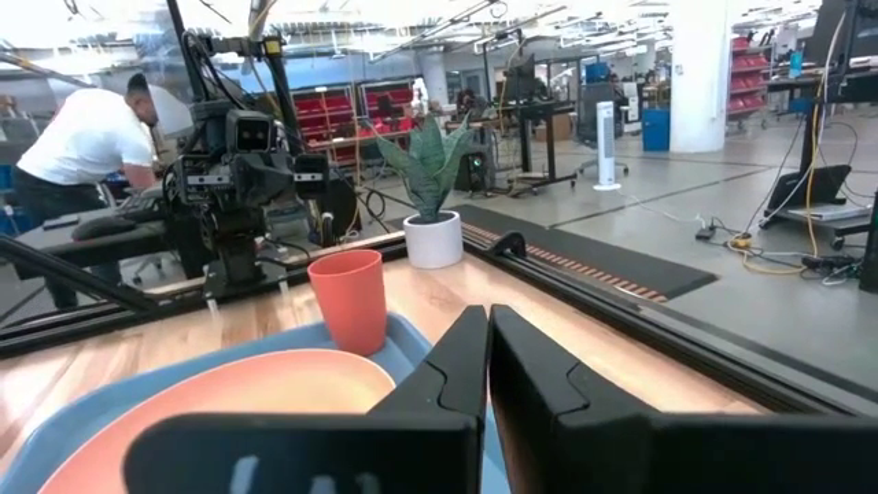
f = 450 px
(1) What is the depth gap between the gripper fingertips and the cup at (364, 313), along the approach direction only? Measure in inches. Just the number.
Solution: 12.8
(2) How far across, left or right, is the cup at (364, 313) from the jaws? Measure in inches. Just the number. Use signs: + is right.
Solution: -3.7
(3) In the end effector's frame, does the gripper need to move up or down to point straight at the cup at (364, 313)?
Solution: down
